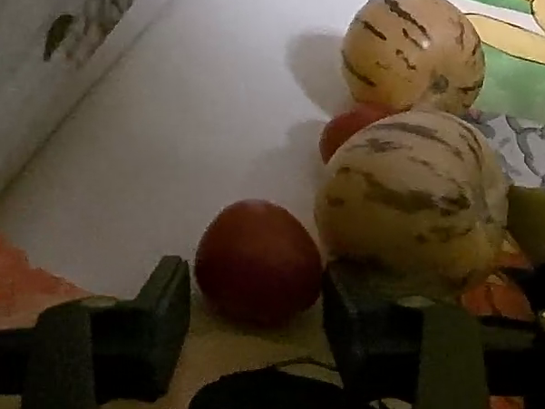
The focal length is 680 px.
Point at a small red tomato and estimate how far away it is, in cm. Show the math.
Pixel: (256, 266)
Edge pixels: (213, 221), (302, 311)
Apparent size = √((302 - 213)² + (311 - 221)²) = 127 px
Real size ≈ 3.0 cm
Depth = focal length · real size / apparent size = 680 · 3.0 / 127 = 16.1 cm
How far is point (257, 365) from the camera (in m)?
0.156
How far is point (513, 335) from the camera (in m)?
0.092
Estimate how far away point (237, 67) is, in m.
0.263
